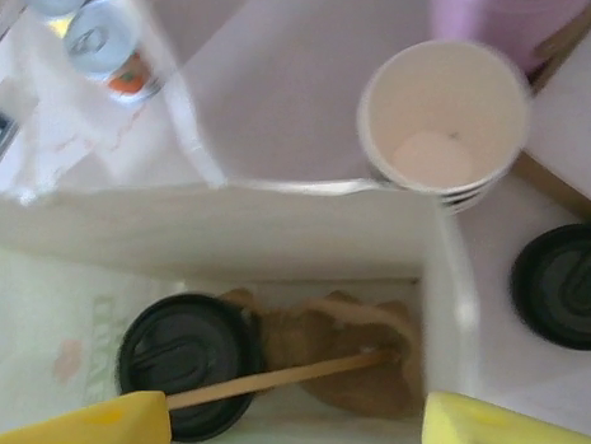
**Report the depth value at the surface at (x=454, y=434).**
76mm

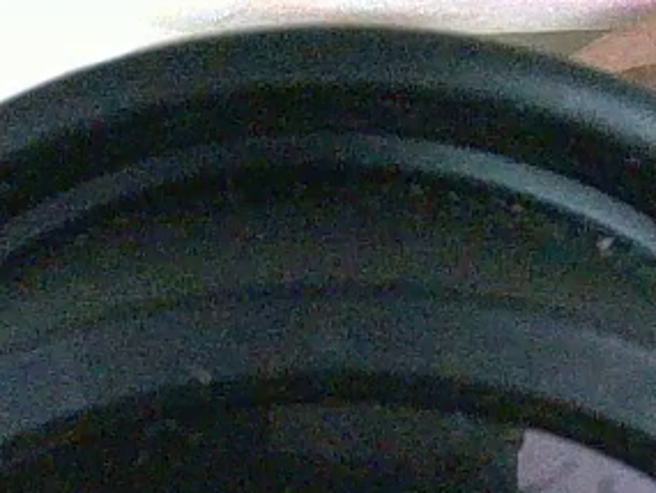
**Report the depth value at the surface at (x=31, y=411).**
53mm

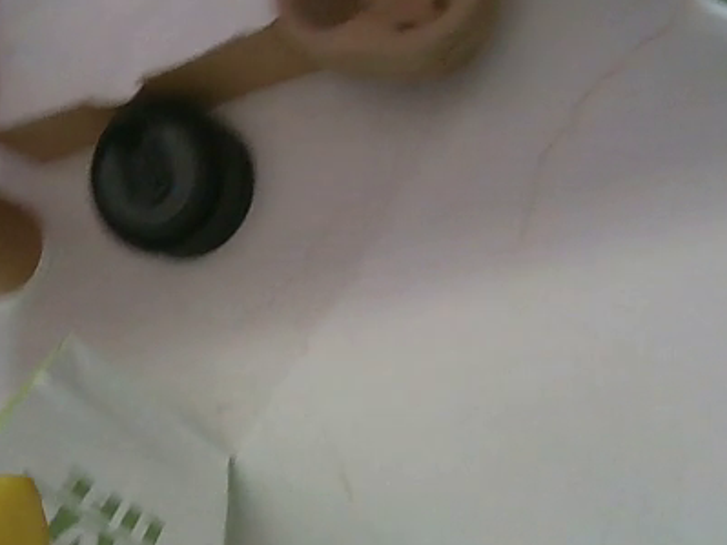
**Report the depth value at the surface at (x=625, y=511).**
327mm

